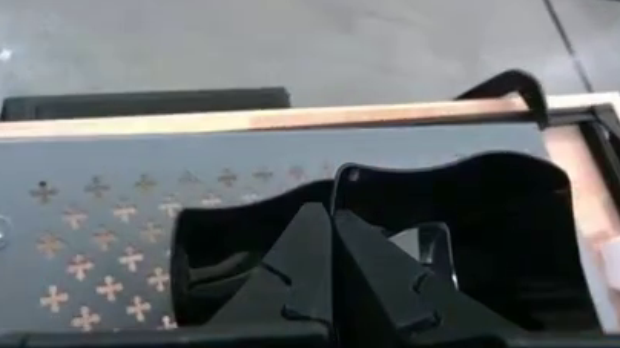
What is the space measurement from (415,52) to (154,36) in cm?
115.4

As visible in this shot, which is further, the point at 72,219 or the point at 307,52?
the point at 307,52

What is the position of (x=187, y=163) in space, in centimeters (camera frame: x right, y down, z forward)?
(-4.7, -0.4, 19.0)

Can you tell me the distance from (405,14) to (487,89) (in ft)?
5.709

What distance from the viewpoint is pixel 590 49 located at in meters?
2.998

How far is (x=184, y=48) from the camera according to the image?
5.207ft

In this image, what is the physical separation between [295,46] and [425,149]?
1.641m

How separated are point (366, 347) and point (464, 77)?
2382 mm

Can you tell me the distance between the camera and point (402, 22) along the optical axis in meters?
2.219

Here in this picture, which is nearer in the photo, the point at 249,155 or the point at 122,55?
the point at 249,155

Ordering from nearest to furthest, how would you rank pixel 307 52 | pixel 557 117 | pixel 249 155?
pixel 249 155 < pixel 557 117 < pixel 307 52

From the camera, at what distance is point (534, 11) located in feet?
9.707

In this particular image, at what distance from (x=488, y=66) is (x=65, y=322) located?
2549 mm

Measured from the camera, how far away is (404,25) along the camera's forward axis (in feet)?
7.286

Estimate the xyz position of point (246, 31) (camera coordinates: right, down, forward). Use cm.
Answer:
(-22.9, -51.0, 174.0)

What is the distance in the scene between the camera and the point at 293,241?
0.086 m

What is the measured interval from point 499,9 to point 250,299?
3008 millimetres

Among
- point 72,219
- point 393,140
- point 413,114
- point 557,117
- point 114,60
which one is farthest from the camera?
point 114,60

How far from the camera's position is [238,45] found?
1.701 m

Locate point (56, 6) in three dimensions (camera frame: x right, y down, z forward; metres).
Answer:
(-0.754, -0.496, 1.409)

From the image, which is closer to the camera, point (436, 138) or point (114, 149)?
point (114, 149)

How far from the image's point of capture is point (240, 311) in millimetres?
63

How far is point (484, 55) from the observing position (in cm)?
245.9
